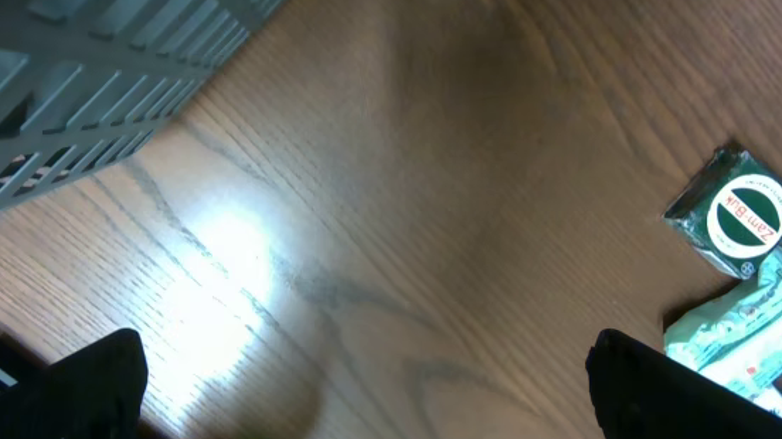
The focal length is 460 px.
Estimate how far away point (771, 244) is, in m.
0.301
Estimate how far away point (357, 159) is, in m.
0.307
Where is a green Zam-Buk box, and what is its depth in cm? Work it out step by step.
Location: (735, 210)
Edges: (700, 251), (771, 172)
Size in pixels = √((771 − 700)² + (251 − 172)²) = 106 px
Real size ≈ 6.6 cm
Depth = focal length × real size ÷ size in pixels = 460 × 6.6 ÷ 106 = 28.6 cm
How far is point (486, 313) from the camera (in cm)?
32.7
